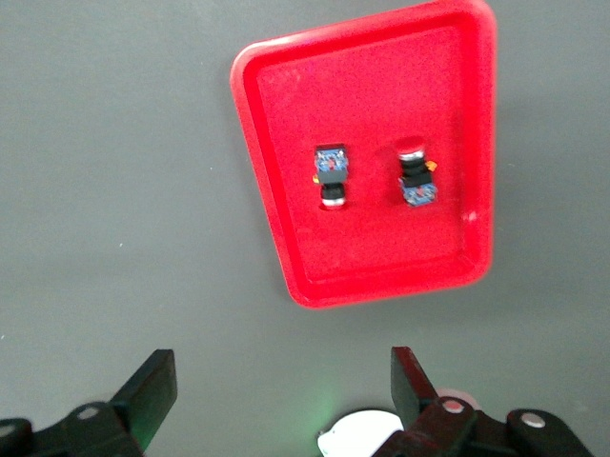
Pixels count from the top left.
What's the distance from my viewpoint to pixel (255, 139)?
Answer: Approx. 39.8 centimeters
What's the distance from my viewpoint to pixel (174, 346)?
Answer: Approx. 56.7 centimeters
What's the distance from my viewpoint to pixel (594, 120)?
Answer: Approx. 41.2 centimeters
